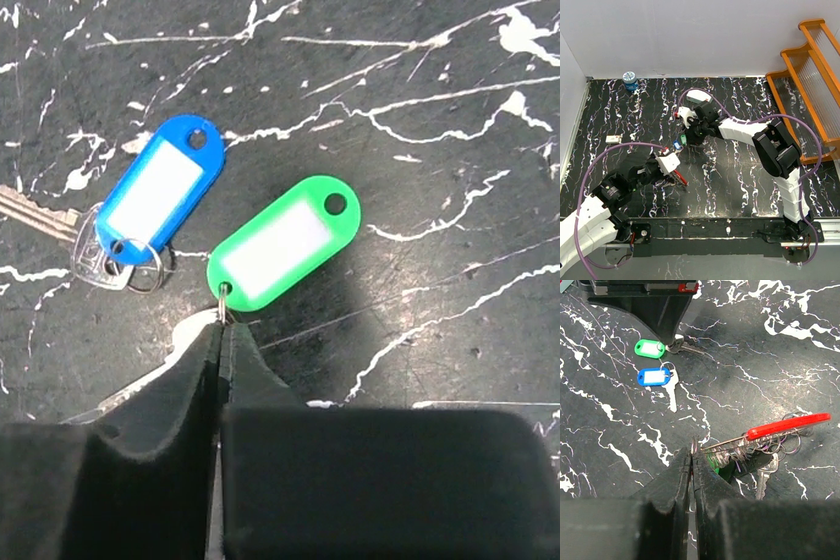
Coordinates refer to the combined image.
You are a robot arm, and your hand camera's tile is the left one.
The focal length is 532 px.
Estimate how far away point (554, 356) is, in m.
0.147
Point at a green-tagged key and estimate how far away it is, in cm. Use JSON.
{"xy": [286, 245], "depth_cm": 15.0}
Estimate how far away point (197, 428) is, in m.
0.088
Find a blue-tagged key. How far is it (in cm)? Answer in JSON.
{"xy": [152, 200], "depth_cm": 15.3}
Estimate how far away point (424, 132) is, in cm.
14.6
